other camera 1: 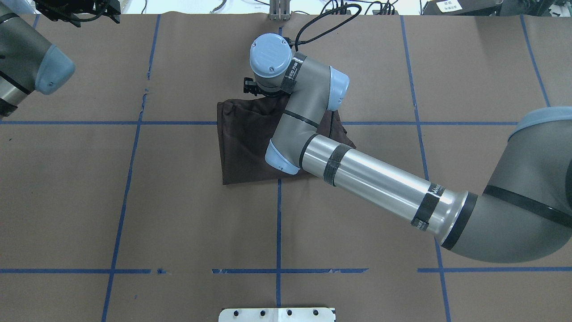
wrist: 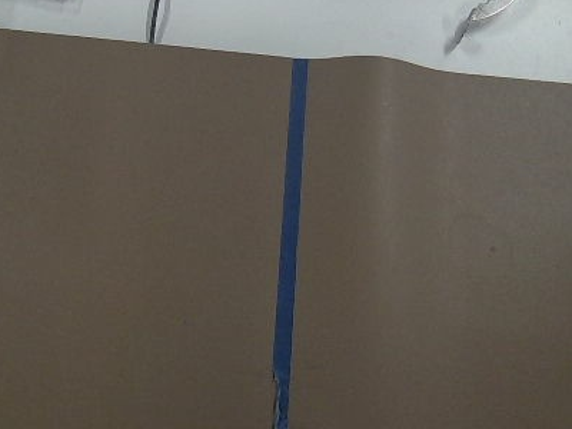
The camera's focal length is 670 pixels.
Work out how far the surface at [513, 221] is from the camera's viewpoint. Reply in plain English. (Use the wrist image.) The surface at [513, 221] is at a depth of 41.9 centimeters.
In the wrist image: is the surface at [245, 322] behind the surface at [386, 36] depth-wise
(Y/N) N
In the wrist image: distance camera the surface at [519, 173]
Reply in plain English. The camera is separated from the surface at [519, 173] by 42.9 centimeters.
